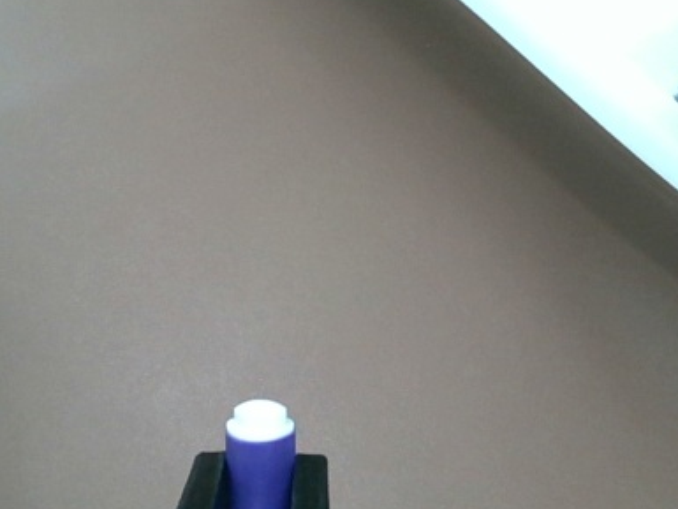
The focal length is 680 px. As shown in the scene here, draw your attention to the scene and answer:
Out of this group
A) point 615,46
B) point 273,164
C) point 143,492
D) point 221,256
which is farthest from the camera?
point 615,46

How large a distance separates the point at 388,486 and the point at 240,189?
17.7 centimetres

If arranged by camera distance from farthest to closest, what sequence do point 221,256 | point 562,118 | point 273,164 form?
point 562,118, point 273,164, point 221,256

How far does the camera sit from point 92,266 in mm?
352

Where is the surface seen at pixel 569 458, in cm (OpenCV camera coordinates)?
(11.4, 10.1, 34.7)

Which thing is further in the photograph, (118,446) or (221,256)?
(221,256)

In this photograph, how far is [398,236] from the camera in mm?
388

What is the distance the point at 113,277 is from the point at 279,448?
228 millimetres

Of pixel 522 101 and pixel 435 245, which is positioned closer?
pixel 435 245

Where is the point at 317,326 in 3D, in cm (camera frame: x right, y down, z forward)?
(-1.1, 3.7, 35.7)

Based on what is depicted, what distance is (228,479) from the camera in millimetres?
155

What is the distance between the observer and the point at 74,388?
0.324 metres

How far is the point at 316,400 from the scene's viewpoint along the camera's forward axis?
0.340 meters

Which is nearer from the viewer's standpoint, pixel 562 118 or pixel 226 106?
pixel 226 106

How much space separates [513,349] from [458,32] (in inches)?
8.82

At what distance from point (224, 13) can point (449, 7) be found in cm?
15.6

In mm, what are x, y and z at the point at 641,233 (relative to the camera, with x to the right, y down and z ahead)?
(179, -13, 414)

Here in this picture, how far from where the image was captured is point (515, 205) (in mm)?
410

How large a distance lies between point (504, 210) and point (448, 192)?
35 millimetres

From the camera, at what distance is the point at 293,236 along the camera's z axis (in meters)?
0.378

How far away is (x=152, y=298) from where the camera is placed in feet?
1.148

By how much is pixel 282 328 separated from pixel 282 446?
0.668 ft

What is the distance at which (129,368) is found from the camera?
0.333 metres
